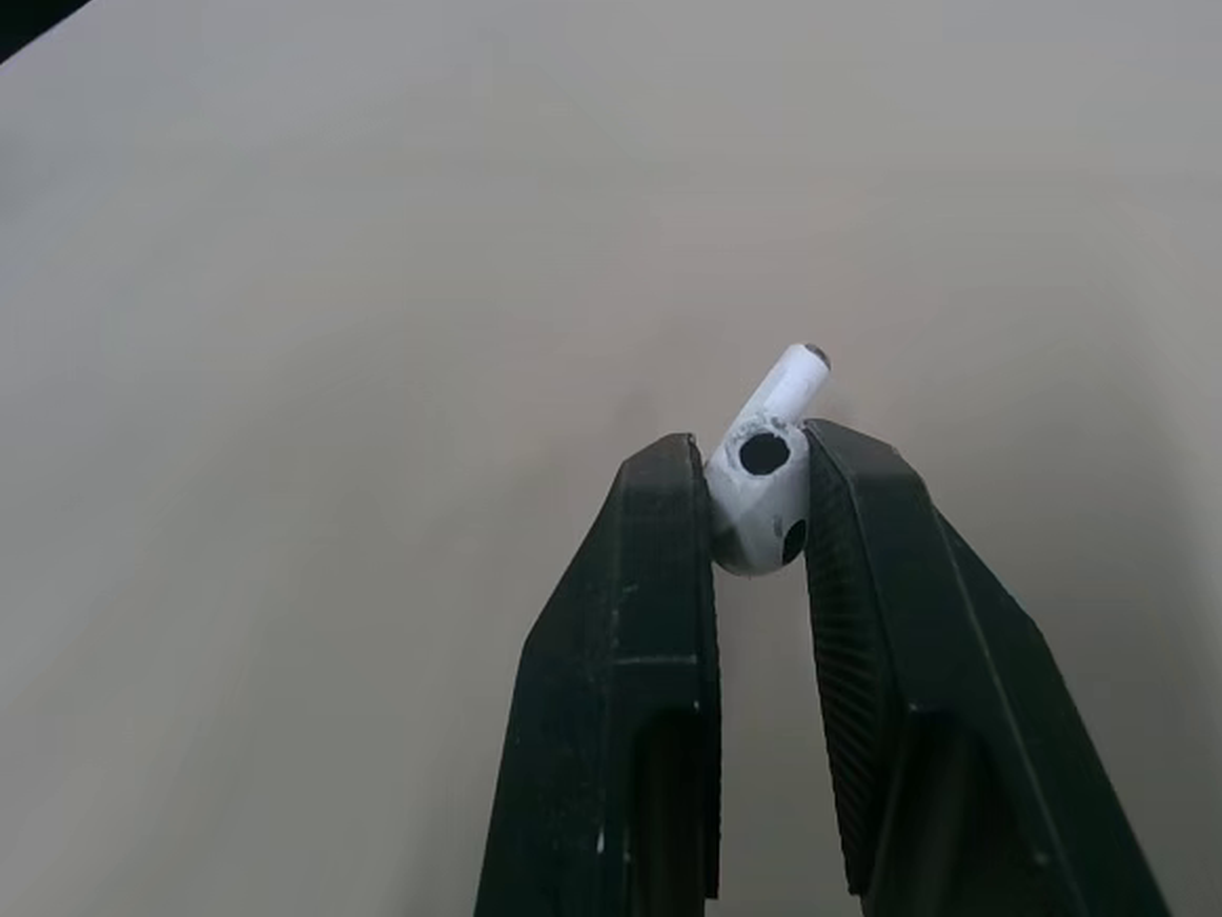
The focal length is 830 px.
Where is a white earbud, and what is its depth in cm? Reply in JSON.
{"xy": [758, 484], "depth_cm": 9.1}
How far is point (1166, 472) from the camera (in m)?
0.132
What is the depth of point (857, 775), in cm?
6.7
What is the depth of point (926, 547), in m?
0.069
